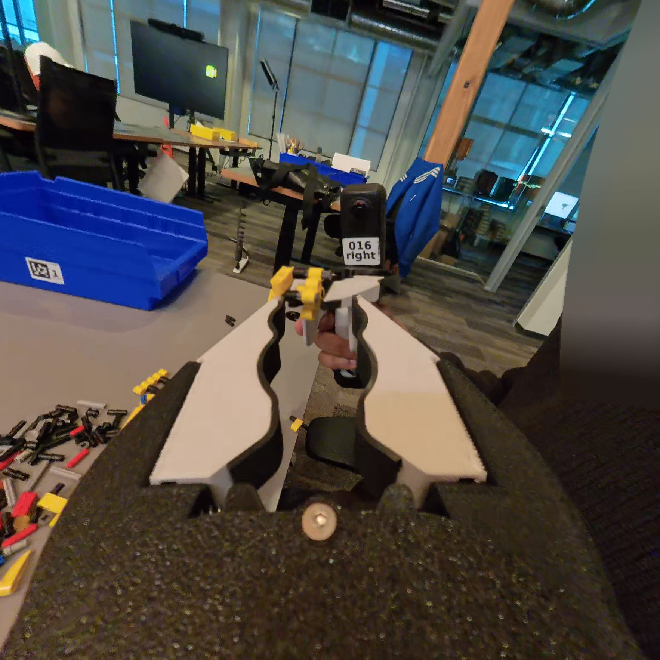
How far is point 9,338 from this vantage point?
318mm

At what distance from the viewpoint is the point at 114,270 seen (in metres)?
0.38

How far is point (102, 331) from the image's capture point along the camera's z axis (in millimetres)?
365

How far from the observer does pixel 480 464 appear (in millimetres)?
66

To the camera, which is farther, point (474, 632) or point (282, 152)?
point (282, 152)

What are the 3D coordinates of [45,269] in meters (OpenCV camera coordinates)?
(-0.371, -0.079, 0.383)

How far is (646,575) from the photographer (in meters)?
0.15

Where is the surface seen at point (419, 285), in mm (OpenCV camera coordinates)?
(952, -474, 3211)

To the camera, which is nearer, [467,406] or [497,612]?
[497,612]

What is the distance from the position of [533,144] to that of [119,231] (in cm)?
646.9

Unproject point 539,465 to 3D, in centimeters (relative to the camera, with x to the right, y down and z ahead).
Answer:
(4.5, 2.9, 6.7)

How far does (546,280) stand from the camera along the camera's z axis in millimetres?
2612

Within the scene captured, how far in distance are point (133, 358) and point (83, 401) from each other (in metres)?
0.07

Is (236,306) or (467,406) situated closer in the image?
(467,406)

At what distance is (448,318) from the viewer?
264.2cm

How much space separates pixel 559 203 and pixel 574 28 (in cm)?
232.9

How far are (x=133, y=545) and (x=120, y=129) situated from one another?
310.0 centimetres

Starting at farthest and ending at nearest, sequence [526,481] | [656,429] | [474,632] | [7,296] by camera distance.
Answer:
[7,296], [656,429], [526,481], [474,632]

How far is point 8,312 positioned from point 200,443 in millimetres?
456

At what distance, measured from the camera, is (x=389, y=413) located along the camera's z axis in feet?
0.25

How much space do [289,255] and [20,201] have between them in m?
1.34

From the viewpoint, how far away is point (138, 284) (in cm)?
39.4

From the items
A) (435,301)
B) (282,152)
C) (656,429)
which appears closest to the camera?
(656,429)
